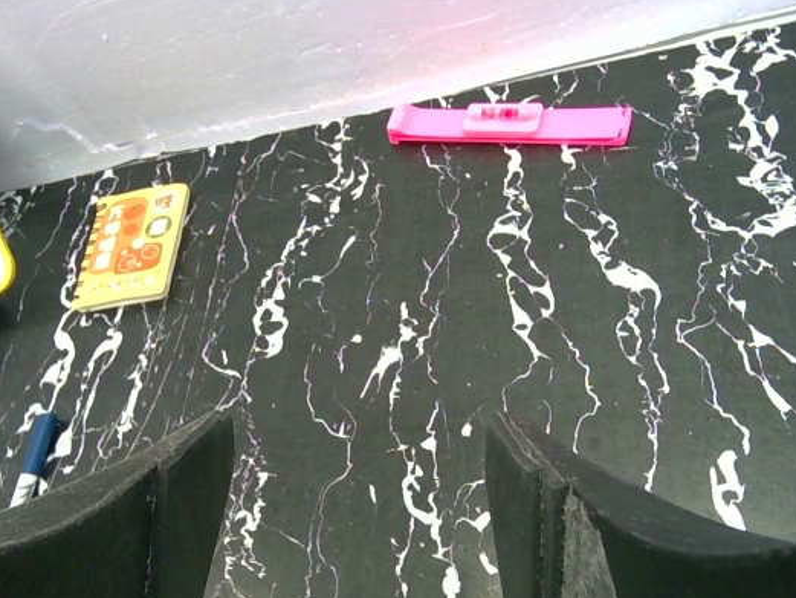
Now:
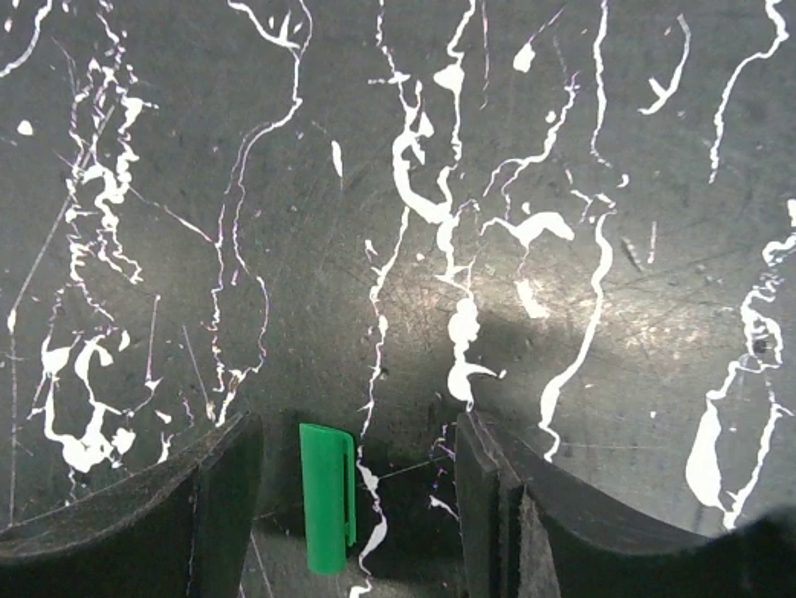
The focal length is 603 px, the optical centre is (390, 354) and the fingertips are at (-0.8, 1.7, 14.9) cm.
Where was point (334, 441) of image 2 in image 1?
out of view
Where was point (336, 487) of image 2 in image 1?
out of view
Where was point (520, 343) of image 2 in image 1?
[485, 591]
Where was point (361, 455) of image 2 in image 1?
out of view
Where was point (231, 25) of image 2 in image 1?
[314, 429]
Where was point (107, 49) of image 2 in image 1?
[250, 448]
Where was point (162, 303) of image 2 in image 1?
[277, 588]
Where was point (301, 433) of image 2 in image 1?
out of view
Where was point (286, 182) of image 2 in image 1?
[345, 510]
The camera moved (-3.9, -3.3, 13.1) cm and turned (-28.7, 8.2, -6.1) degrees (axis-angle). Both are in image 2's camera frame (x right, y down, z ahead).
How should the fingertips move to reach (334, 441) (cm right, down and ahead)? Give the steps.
Same point in image 1: out of view, so can't triangulate
Estimated depth ≈ 16.6 cm
Right of the camera = (x − centre x) × depth / focal length = (334 − 390) × 16.6 / 603 = -1.5 cm
Down from the camera = (y − centre y) × depth / focal length = (441 − 354) × 16.6 / 603 = 2.4 cm
Offset = (right, down, depth) − fingertips = (-1.5, 2.4, 16.6) − (-0.8, 1.7, 14.9) = (-0.7, 0.7, 1.7) cm
Is that point where the fingertips would close? maybe
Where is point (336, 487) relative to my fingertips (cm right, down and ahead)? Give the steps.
Same point in image 1: out of view, so can't triangulate
Estimated depth ≈ 16.7 cm
Right of the camera = (x − centre x) × depth / focal length = (336 − 390) × 16.7 / 603 = -1.5 cm
Down from the camera = (y − centre y) × depth / focal length = (487 − 354) × 16.7 / 603 = 3.7 cm
Offset = (right, down, depth) − fingertips = (-1.5, 3.7, 16.7) − (-0.8, 1.7, 14.9) = (-0.7, 2.0, 1.8) cm
Is that point where the fingertips would close? no
